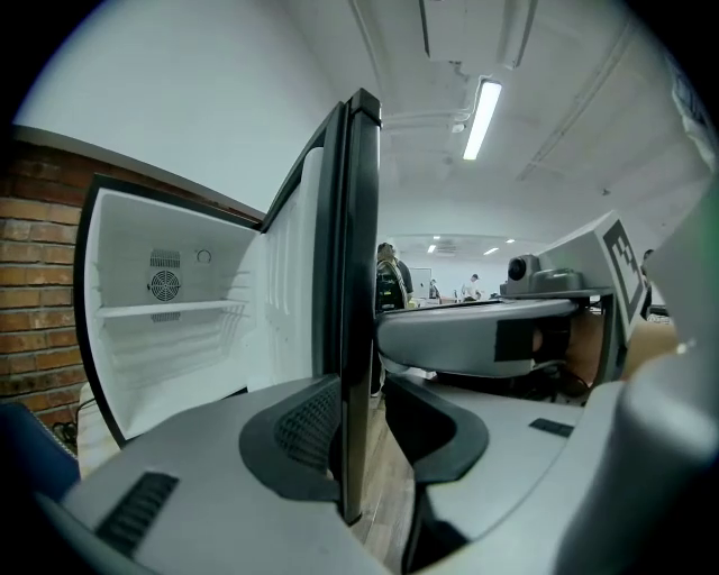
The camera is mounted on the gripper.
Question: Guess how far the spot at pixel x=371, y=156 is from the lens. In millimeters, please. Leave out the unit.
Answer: 104

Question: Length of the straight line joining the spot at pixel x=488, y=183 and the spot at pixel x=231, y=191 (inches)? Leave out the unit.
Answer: 145.6

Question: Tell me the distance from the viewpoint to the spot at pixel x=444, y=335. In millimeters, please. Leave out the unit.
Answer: 72

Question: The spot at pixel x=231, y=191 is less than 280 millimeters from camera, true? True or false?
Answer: False

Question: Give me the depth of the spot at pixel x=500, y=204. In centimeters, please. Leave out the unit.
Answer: 238.4

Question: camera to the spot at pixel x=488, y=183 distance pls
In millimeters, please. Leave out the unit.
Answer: 2373

